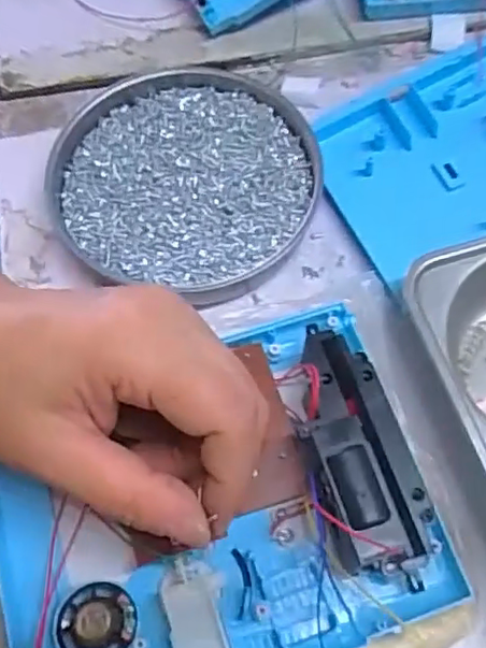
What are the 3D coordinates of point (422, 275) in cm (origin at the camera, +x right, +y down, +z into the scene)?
(8.1, -2.2, 30.1)

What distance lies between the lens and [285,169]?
1.181 ft

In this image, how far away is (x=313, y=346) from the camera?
0.890 feet

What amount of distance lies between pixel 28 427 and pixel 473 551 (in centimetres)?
18.7

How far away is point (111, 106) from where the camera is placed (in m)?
0.379

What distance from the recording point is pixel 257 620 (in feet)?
0.810

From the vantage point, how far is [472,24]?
41.1cm

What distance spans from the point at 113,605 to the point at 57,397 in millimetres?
86

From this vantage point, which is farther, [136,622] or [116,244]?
[116,244]

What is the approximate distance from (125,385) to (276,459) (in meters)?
0.085

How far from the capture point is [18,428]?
221mm

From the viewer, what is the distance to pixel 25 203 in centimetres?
36.9

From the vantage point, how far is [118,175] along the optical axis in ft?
1.191

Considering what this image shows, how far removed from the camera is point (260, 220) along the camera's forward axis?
0.350 metres

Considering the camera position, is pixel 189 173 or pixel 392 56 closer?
pixel 189 173

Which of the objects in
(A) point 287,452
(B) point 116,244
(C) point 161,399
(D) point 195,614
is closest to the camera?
(C) point 161,399

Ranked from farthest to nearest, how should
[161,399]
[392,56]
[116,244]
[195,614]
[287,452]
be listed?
1. [392,56]
2. [116,244]
3. [287,452]
4. [195,614]
5. [161,399]

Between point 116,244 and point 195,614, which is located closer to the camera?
point 195,614

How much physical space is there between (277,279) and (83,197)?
0.360ft

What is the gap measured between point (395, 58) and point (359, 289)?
0.178 metres

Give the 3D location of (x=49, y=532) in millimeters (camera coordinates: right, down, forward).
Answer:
(-76, 82, 267)

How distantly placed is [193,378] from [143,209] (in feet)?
0.568

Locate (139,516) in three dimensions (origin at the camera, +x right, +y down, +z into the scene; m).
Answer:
(-0.033, 0.062, 0.218)
